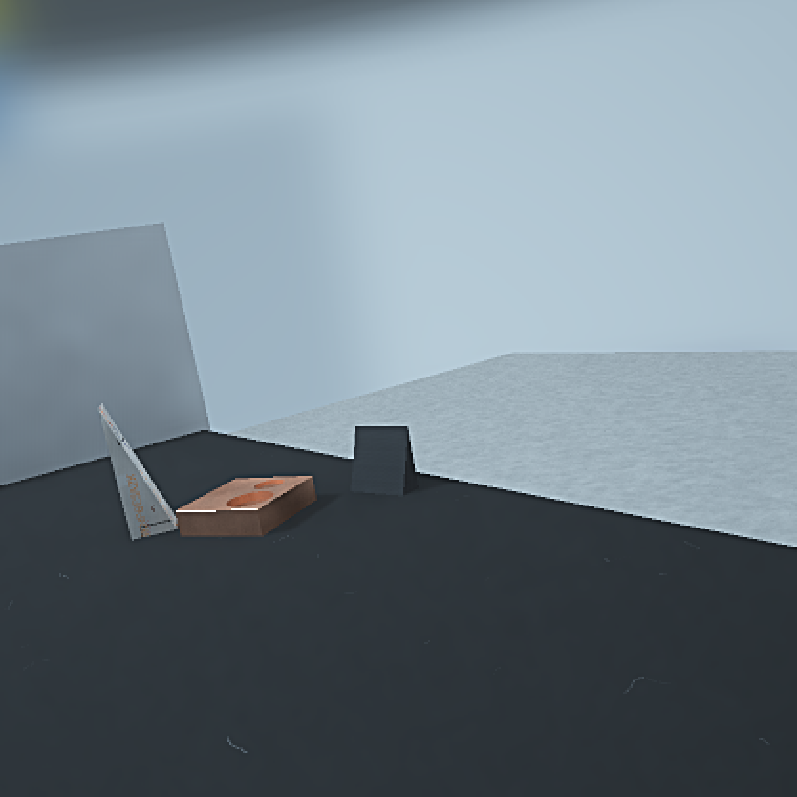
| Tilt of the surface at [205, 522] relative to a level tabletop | 90° |
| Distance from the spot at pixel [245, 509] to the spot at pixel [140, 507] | 5.0 inches |
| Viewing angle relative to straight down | 80° |
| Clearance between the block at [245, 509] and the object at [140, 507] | 0.8 inches |
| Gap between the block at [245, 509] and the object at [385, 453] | 1.4 inches |
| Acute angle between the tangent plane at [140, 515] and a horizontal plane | 90° |
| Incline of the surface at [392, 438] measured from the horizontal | 69° |
